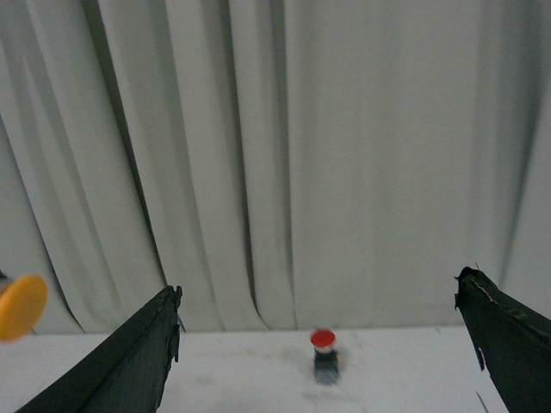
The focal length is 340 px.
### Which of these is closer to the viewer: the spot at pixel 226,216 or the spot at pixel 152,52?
spot at pixel 152,52

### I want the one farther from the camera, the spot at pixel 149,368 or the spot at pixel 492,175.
spot at pixel 492,175

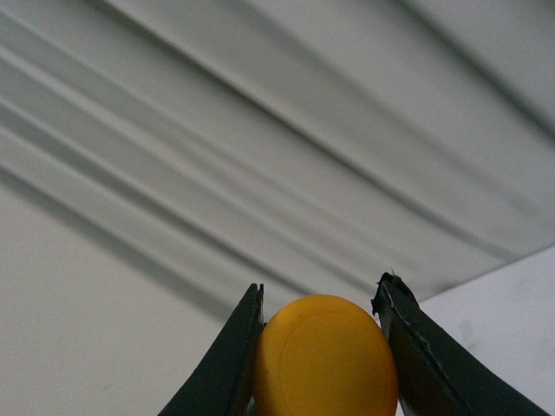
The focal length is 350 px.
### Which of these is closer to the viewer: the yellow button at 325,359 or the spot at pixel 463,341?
yellow button at 325,359

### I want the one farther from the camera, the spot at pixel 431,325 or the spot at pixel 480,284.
spot at pixel 480,284

